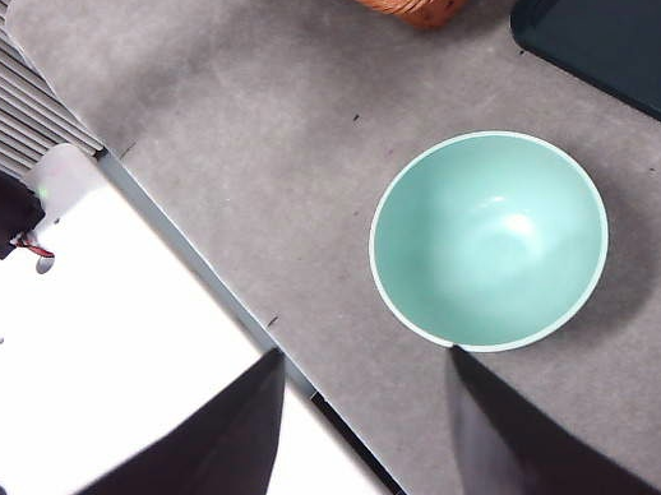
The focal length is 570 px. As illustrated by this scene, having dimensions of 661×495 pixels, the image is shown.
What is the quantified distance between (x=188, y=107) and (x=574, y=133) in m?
0.31

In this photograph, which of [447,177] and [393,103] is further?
[393,103]

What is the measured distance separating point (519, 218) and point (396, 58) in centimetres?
16.3

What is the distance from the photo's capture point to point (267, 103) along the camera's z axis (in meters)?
0.46

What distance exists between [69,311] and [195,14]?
0.929 ft

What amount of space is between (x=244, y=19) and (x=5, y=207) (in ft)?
0.82

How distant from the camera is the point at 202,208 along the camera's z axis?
1.461ft

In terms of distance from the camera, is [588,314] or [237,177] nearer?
[588,314]

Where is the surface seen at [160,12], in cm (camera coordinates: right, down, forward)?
(-16.2, -22.5, 55.3)

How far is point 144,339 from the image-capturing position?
422mm

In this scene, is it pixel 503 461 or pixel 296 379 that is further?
pixel 296 379

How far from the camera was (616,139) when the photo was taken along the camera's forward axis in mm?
333

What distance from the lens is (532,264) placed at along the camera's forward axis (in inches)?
12.81

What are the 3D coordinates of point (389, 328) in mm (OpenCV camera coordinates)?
(36, 50, 353)

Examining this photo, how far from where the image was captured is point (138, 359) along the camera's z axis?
0.42 m

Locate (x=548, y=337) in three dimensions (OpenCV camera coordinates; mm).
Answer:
(120, 50, 315)

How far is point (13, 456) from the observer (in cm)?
43.4

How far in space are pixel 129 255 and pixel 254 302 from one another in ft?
0.41

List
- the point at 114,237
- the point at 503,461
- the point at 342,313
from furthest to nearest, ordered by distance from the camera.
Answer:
the point at 114,237
the point at 342,313
the point at 503,461

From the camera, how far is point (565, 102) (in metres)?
0.35

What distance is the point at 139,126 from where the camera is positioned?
0.51m

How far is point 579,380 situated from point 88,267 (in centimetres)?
36.9

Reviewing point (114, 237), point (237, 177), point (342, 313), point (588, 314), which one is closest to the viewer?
point (588, 314)
